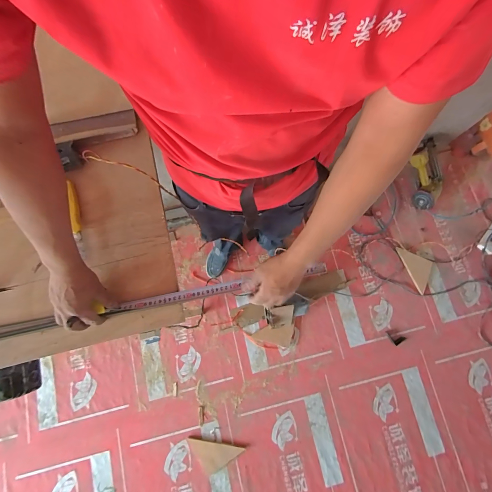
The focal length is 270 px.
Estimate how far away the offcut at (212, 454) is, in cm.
121.1
